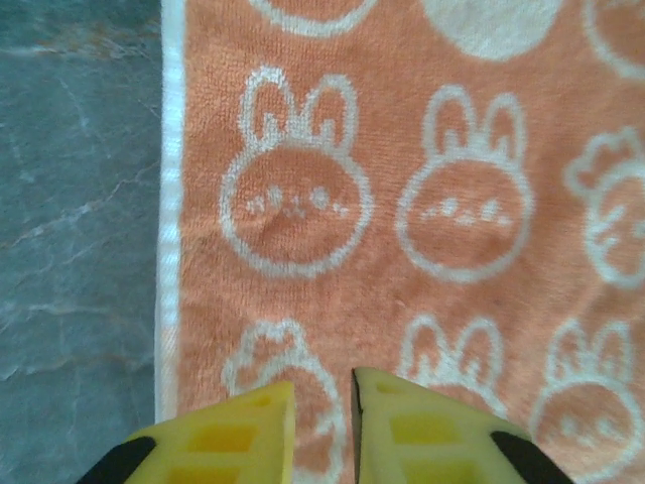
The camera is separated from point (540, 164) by 0.144 m.
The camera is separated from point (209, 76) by 0.125 m.
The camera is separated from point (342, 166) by 0.134 m.
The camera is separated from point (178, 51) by 0.121 m.
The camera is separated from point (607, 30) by 0.140 m.
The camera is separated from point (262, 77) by 0.127 m.
